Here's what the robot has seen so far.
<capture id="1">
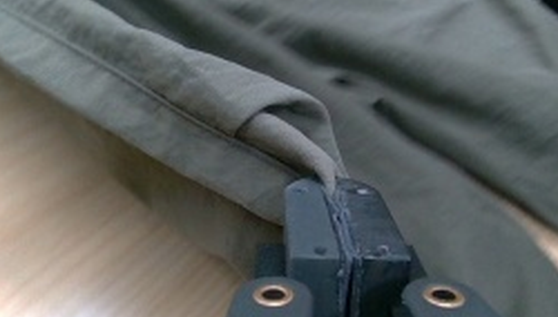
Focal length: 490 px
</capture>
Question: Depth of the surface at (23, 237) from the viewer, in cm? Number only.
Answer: 21.9

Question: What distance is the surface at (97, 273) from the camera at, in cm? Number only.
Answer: 21.3

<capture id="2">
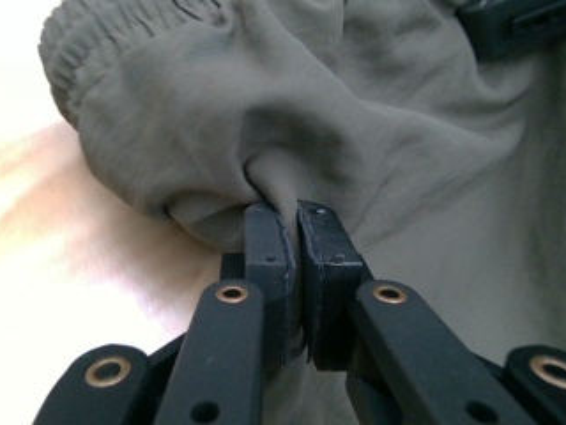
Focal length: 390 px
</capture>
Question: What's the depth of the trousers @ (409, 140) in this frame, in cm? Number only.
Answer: 16.0

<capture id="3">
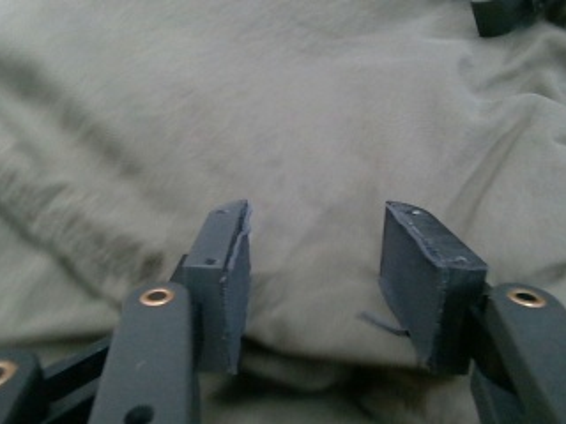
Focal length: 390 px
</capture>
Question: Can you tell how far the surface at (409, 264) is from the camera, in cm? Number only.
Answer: 8.5

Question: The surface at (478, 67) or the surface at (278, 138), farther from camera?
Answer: surface at (478, 67)

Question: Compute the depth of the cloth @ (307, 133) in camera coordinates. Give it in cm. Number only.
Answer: 15.1

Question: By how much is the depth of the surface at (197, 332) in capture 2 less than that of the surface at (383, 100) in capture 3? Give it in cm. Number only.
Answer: 10.1

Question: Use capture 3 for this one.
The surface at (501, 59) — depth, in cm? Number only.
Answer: 18.3

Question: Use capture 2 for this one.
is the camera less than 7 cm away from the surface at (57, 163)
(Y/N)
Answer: N

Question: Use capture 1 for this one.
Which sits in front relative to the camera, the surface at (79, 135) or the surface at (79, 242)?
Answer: surface at (79, 242)

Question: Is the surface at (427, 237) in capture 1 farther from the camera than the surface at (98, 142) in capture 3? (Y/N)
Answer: Y

